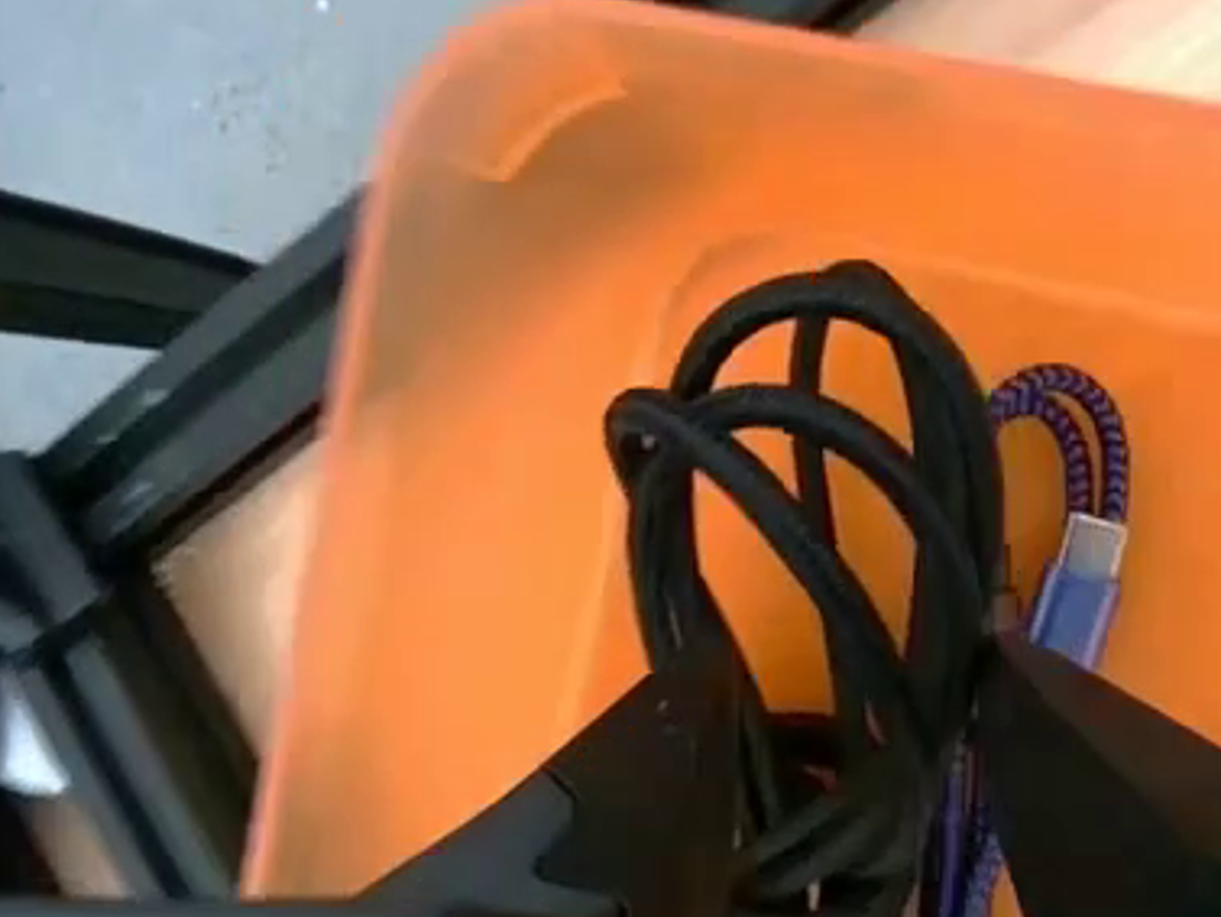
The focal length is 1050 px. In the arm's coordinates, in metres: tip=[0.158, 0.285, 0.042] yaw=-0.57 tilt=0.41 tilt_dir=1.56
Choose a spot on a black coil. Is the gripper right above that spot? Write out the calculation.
Black coil: pixel (824, 847)
Where the gripper would land: (873, 685)
Offset right in the picture: about -0.007 m
Offset up in the picture: about -0.020 m
Picture right, in the arm's axes = (cos(yaw), sin(yaw)) = (cos(-0.57), sin(-0.57)) = (0.842, -0.540)
Picture up, in the arm's axes = (-sin(yaw), cos(yaw)) = (0.540, 0.842)
Move = offset right * picture right + offset up * picture up = -0.007 * (0.842, -0.540) + (-0.020) * (0.540, 0.842) = (-0.017, -0.013) m
New position = tip + move = (0.158, 0.285) + (-0.017, -0.013) = (0.141, 0.272) m
Distance to move = sqrt((-0.017)^2 + (-0.013)^2) = 0.021 m
Lined up (within 0.02 m)? 0.021 >= 0.02, so no
